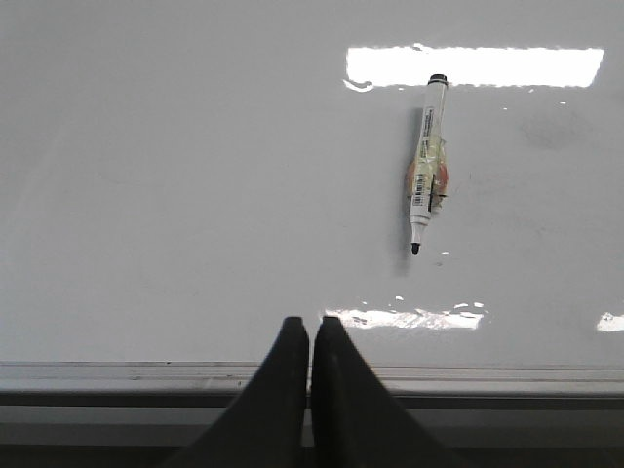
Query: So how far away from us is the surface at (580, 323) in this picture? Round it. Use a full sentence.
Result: The depth at the surface at (580, 323) is 13 inches.
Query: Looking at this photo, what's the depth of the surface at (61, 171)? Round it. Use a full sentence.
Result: From the lens, the surface at (61, 171) is about 14 inches away.
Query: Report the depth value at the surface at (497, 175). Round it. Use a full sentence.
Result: Relative to the camera, the surface at (497, 175) sits at a depth of 14 inches.
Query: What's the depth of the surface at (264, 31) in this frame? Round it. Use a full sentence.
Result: The range from the camera to the surface at (264, 31) is 15 inches.
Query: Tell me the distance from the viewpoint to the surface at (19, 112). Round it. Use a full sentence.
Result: The camera sees the surface at (19, 112) at a depth of 14 inches.
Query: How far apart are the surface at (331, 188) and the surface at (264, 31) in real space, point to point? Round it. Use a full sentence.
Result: The straight-line distance between the surface at (331, 188) and the surface at (264, 31) is 6 inches.
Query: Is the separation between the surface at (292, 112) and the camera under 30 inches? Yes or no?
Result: Yes
